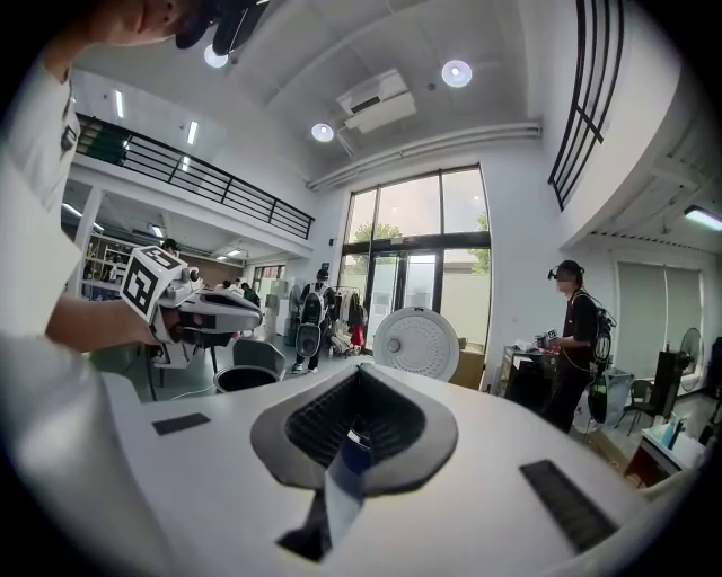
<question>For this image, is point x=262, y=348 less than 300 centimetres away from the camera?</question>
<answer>yes</answer>
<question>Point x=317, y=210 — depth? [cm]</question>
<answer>522.6 centimetres</answer>
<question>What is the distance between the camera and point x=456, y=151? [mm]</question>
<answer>2971 millimetres</answer>
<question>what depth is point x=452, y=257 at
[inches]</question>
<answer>120.3 inches</answer>
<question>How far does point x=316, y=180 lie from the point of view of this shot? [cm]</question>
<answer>476.2 centimetres</answer>
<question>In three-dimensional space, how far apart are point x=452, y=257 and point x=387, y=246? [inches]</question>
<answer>57.4 inches</answer>
